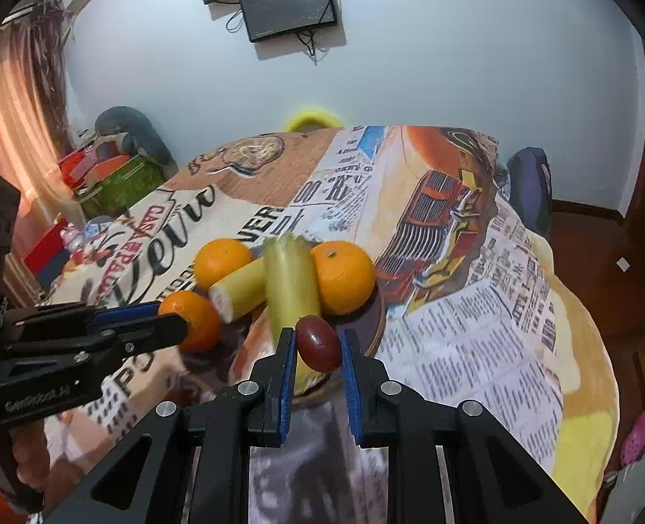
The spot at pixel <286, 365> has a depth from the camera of 9 centimetres.
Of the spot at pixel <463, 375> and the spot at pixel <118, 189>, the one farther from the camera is the spot at pixel <118, 189>.
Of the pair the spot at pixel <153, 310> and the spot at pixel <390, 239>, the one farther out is the spot at pixel <390, 239>.
